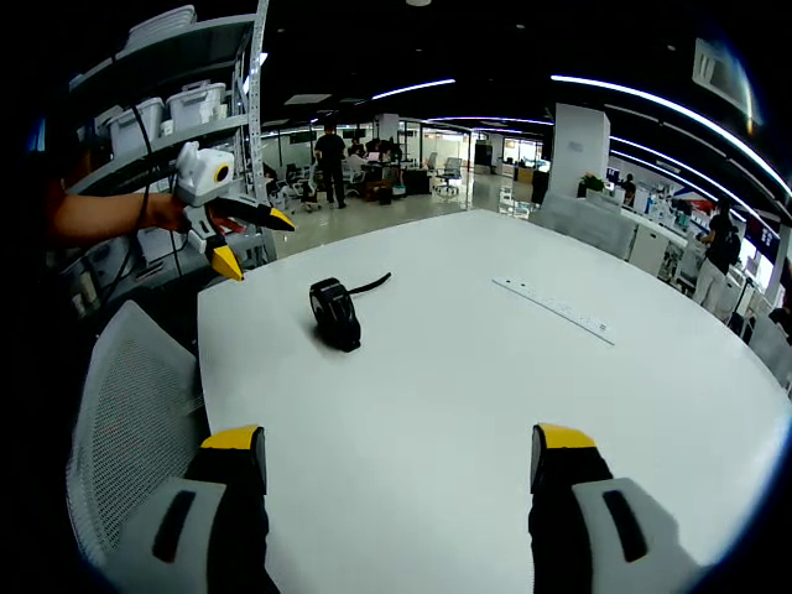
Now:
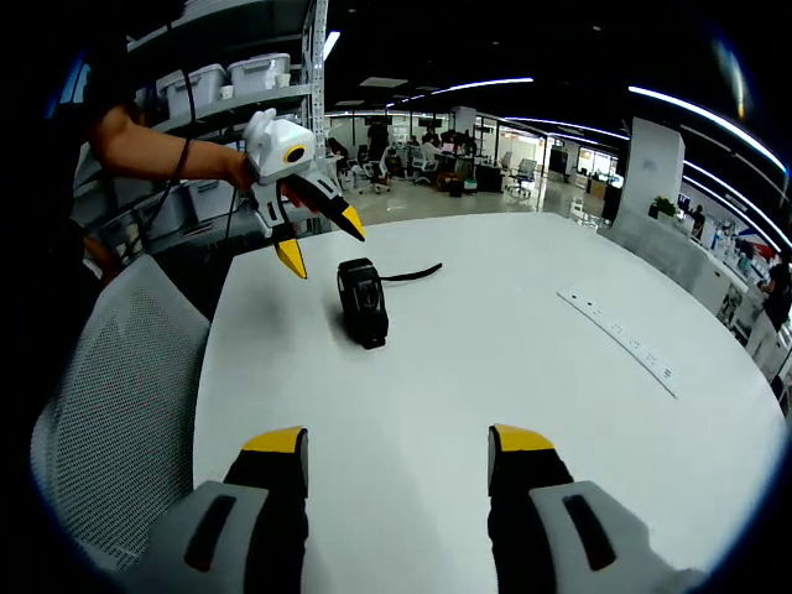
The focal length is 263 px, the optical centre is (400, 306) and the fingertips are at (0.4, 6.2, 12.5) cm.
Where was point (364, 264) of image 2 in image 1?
[333, 283]
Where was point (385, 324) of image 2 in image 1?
[358, 330]
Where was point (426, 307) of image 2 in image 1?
[386, 312]
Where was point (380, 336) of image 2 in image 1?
[356, 340]
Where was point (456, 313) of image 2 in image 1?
[412, 313]
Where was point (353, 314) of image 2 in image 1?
[329, 325]
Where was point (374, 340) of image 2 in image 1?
[353, 343]
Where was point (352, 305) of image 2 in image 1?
[328, 318]
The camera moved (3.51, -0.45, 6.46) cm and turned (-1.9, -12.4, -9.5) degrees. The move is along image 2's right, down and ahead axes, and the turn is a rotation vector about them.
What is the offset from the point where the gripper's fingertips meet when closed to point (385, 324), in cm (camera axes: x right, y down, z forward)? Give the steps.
Match in image 1: (358, 330)
Lens distortion: small
With the camera's turn undone = (358, 330) rotated by (1.9, 12.4, 9.5) degrees = (412, 319)
Shift in x = 412 - 385 = 27 px
Pixels from centre = 412 - 400 = 12 px
Depth = (focal length × move right - pixels from centre × move ahead) / shift = (263 × 3.51 - 12 × 6.46) / 27 = (923.13 - 77.52) / 27 = 845.61 / 27 = 31.3 cm
Right of the camera = (x - centre x) × depth / focal length = (385 - 400) × 31.3 / 263 = -1.8 cm
Down from the camera = (y - centre y) × depth / focal length = (324 - 306) × 31.3 / 263 = 2.1 cm
From the fingertips = (right, down, depth) - fingertips = (-1.8, 2.1, 31.3) - (0.4, 6.2, 12.5) = (-2.2, -4.1, 18.8) cm
Between the fingers? no
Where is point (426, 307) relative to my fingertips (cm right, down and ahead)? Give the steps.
Match in image 1: (386, 312)
Lens distortion: small
With the camera's turn undone = (386, 312) rotated by (1.9, 12.4, 9.5) degrees = (443, 306)
Shift in x = 443 - 426 = 17 px
Pixels from centre = 443 - 400 = 43 px
Depth = (focal length × move right - pixels from centre × move ahead) / shift = (263 × 3.51 - 43 × 6.46) / 17 = (923.13 - 277.78) / 17 = 645.35 / 17 = 38.0 cm
Right of the camera = (x - centre x) × depth / focal length = (426 - 400) × 38.0 / 263 = 3.8 cm
Down from the camera = (y - centre y) × depth / focal length = (307 - 306) × 38.0 / 263 = 0.1 cm
From the fingertips = (right, down, depth) - fingertips = (3.8, 0.1, 38.0) - (0.4, 6.2, 12.5) = (3.4, -6.1, 25.5) cm
Between the fingers? no
